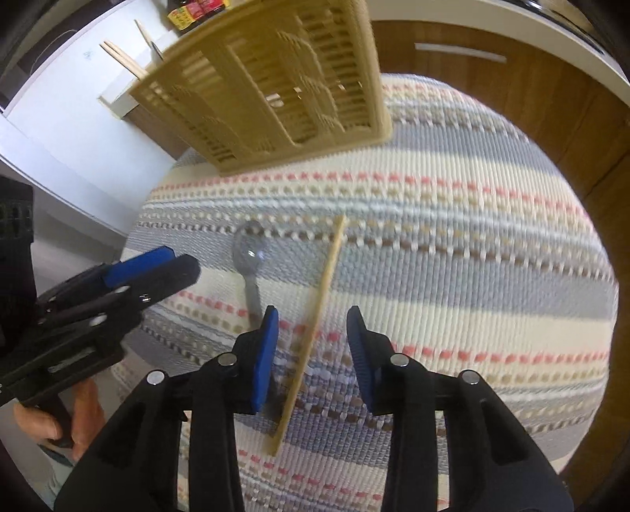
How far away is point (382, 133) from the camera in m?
0.181

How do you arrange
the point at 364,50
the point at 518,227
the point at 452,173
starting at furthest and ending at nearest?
the point at 452,173 → the point at 518,227 → the point at 364,50

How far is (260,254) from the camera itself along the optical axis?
196 millimetres

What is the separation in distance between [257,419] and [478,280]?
192 millimetres

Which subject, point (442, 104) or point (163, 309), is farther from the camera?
point (163, 309)

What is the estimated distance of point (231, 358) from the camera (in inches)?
3.08

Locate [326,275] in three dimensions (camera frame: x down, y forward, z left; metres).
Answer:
(0.013, 0.173, -0.009)

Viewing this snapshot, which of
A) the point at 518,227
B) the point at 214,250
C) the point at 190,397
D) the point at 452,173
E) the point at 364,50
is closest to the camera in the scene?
the point at 190,397

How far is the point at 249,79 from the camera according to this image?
12.5 cm

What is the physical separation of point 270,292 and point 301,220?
0.062 meters

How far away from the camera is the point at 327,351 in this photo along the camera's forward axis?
0.156 metres

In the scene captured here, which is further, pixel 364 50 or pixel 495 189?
pixel 495 189

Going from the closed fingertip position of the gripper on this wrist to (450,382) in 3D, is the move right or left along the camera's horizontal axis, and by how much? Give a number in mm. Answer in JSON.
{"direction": "right", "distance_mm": 46}

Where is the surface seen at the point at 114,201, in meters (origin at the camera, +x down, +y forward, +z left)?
(-0.126, 0.407, 0.460)

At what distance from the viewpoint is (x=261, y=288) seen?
0.186 metres

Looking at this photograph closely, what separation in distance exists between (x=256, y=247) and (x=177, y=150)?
0.538 m

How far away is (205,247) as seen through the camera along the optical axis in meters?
0.220

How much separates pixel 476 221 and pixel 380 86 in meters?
0.119

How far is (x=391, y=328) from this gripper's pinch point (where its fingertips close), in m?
0.054

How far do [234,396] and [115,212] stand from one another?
577 mm

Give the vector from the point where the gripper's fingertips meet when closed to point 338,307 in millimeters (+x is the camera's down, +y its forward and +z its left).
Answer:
(-1, 34, -15)

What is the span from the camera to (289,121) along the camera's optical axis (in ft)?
0.547

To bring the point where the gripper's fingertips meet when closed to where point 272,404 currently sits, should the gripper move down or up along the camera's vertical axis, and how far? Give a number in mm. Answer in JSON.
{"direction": "down", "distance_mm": 74}

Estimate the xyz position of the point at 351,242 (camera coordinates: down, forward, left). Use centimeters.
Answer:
(-1.0, 17.4, -2.7)

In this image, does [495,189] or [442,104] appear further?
[442,104]

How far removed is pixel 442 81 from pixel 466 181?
0.253 metres

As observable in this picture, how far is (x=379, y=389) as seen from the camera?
0.068 m
